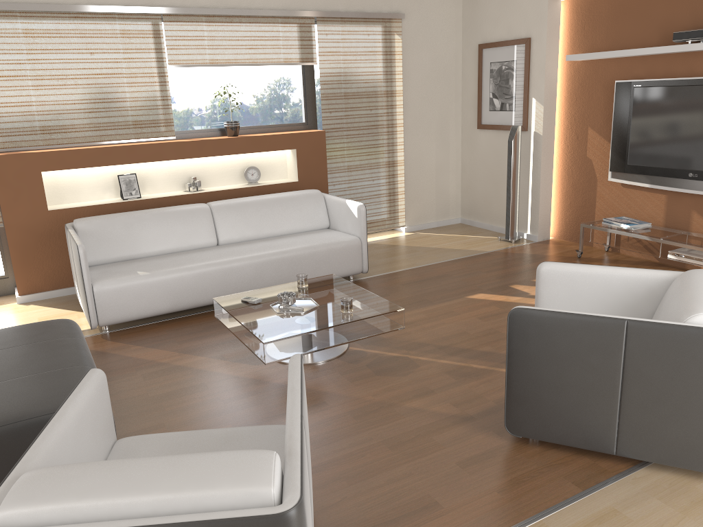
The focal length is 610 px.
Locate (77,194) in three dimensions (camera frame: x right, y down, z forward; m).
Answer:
(-2.38, -0.60, 5.27)

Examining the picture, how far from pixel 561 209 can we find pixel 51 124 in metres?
4.79

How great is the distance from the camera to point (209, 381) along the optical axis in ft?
11.4

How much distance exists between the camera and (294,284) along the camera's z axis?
13.7ft

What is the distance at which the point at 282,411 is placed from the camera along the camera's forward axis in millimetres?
3119

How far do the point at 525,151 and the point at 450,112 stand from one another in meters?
1.10

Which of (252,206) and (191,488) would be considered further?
(252,206)

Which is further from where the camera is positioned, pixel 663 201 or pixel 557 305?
pixel 663 201

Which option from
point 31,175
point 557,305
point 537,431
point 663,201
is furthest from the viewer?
point 663,201

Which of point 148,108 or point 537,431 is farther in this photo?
point 148,108

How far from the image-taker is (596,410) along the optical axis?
99.3 inches

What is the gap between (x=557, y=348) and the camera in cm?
252

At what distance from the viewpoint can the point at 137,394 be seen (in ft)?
11.0

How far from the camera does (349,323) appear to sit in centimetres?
347

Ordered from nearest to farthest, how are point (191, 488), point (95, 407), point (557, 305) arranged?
point (191, 488), point (95, 407), point (557, 305)

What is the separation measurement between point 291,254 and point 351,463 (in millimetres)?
2397

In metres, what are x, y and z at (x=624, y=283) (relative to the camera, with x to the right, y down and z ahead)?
(1.35, 0.10, 3.02)

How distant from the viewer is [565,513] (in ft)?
7.52

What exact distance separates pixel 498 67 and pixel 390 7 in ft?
4.13

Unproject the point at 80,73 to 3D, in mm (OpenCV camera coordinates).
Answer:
(-2197, -1545, 4938)

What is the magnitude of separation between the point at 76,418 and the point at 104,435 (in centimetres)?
25

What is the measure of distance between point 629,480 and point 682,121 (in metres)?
3.49

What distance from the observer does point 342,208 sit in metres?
5.32
